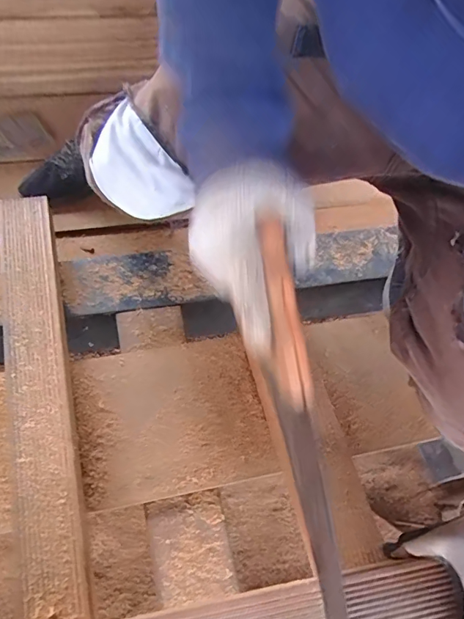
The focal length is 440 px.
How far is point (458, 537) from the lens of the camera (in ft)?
1.23

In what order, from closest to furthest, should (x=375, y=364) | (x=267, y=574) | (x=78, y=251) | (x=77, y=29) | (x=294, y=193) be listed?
(x=294, y=193) → (x=375, y=364) → (x=78, y=251) → (x=77, y=29) → (x=267, y=574)

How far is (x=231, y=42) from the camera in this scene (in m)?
0.35

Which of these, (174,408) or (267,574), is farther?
(267,574)

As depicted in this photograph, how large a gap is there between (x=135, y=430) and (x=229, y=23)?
0.41 metres

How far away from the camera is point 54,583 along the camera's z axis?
375 mm

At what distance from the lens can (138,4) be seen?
3.141 feet

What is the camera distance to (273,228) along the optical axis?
34.0 centimetres

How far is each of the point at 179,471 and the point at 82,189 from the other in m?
0.58

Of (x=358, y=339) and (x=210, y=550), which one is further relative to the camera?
(x=358, y=339)

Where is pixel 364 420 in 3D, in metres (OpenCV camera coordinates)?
(0.169, 0.144, 0.557)

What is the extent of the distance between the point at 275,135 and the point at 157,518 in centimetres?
40.4

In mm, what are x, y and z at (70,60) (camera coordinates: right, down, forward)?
(-339, -511, 973)

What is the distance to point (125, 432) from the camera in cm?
50.9

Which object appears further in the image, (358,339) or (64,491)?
(358,339)

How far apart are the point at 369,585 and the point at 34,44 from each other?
109.6 cm

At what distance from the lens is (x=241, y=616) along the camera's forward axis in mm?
342

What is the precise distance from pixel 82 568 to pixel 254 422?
0.25 meters

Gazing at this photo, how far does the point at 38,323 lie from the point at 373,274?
1.625ft

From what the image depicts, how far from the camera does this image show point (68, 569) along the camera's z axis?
382 millimetres

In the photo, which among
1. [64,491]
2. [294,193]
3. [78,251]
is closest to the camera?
[294,193]

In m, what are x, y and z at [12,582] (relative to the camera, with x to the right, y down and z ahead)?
(-0.631, 0.781, 1.132)

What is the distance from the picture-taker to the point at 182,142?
0.37m
